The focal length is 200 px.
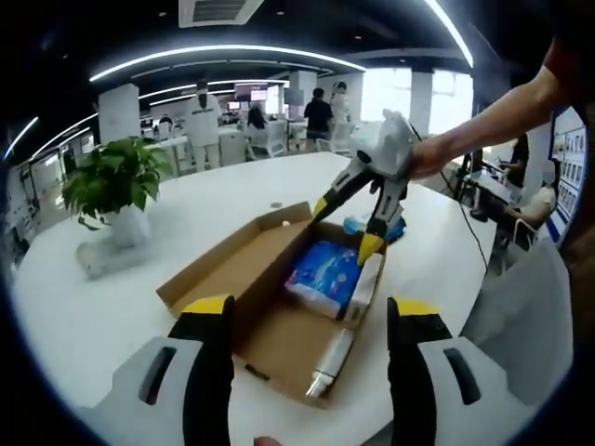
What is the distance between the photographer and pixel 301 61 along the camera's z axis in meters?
4.60

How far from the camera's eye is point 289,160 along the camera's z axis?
44.59 inches

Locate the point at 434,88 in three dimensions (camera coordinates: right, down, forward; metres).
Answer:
(3.261, -3.195, 3.415)

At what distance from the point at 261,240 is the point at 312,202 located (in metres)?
0.29

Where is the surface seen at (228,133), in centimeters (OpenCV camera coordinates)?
(-121.4, -127.6, 273.2)

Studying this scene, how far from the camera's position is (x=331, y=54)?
13.098 feet

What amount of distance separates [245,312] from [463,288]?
1.442ft

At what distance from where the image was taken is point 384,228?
239mm

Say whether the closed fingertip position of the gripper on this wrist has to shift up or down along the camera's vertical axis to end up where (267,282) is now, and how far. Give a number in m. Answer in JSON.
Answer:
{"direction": "down", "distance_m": 0.051}

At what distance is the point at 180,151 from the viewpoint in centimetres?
273.1

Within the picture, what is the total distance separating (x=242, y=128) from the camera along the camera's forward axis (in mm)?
3053

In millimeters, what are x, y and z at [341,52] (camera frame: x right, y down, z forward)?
(983, -4457, 3980)

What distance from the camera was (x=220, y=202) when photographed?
0.65m

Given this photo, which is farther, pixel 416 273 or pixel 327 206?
pixel 416 273

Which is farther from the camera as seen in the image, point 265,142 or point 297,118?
point 297,118

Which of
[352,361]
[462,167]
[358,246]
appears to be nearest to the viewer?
[352,361]

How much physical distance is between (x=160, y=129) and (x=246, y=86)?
2.93 m

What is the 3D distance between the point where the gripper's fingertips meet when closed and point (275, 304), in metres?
0.22

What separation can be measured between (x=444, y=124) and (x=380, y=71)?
247.7 cm

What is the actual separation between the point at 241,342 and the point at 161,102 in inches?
287.98

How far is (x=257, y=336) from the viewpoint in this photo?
251 mm

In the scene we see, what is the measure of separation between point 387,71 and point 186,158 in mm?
5585

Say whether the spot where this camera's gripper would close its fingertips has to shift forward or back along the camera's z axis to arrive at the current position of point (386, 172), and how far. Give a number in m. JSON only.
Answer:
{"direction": "forward", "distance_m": 0.109}

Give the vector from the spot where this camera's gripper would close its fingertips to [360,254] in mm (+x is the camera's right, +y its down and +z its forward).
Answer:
(74, 1, 125)

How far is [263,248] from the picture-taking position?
0.35 m

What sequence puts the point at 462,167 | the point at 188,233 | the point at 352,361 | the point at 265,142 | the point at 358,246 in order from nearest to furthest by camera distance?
1. the point at 352,361
2. the point at 358,246
3. the point at 188,233
4. the point at 462,167
5. the point at 265,142

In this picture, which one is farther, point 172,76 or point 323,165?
point 172,76
